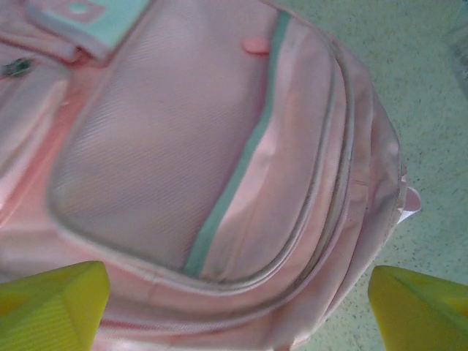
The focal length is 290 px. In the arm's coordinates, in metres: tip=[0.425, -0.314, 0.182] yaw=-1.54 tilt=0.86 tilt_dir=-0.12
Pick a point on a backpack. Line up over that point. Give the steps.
Backpack: at (183, 146)
Where the gripper would land: (218, 282)
Error right in the picture ≈ -0.024 m
Error up in the picture ≈ 0.078 m
Picture right, in the arm's axes = (cos(yaw), sin(yaw)) = (cos(-1.54), sin(-1.54)) = (0.031, -1.000)
Picture up, in the arm's axes = (-sin(yaw), cos(yaw)) = (1.000, 0.031)
Move = error right × picture right + error up × picture up = -0.024 × (0.031, -1.000) + 0.078 × (1.000, 0.031) = (0.077, 0.026) m
Goal = tip + move = (0.425, -0.314) + (0.077, 0.026) = (0.502, -0.288) m
Distance to move = √(0.077² + 0.026²) = 0.081 m
Lined up to begin with (within 0.02 m)? 0.081 ≥ 0.02, so no
